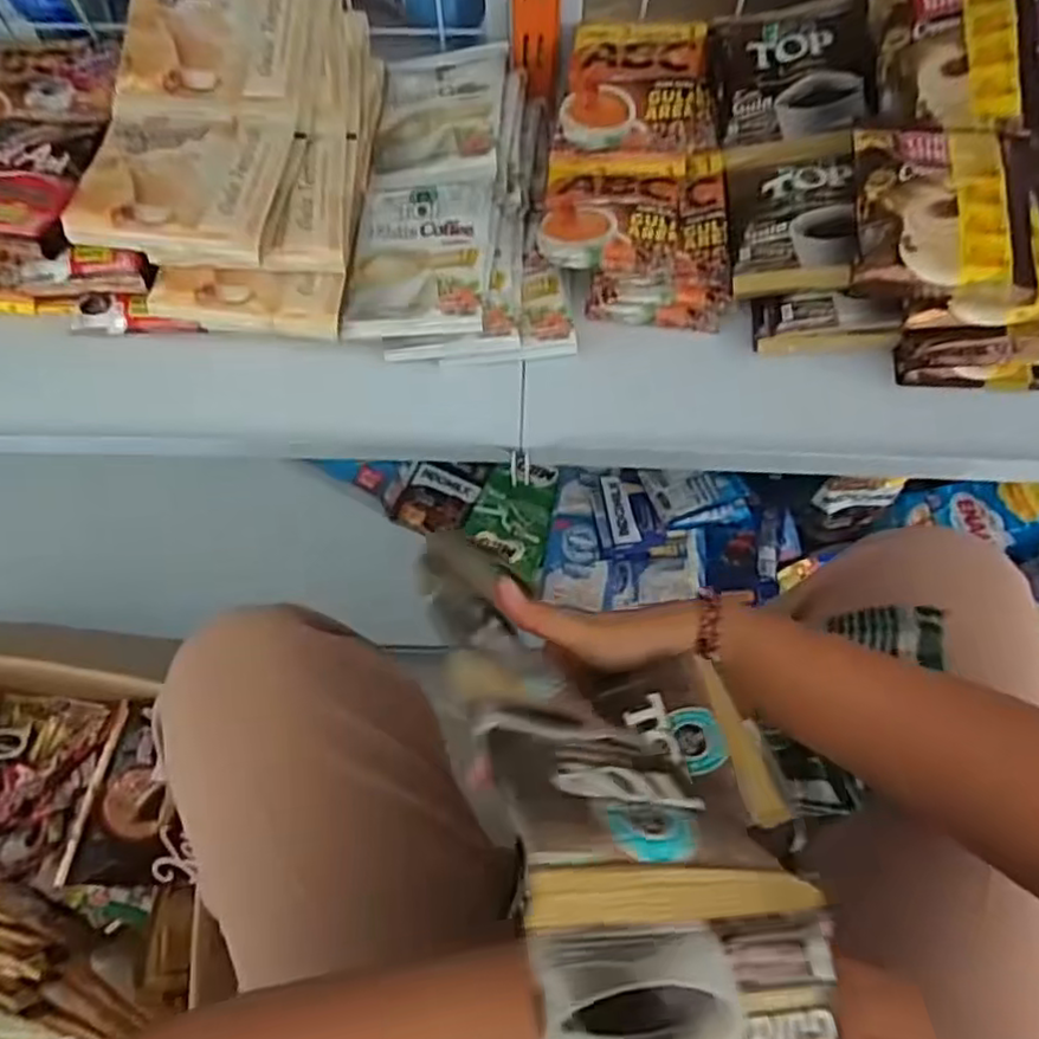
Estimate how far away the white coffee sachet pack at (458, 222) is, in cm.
49.5
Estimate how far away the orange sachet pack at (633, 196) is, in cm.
49.3
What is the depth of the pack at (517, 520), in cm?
84.2
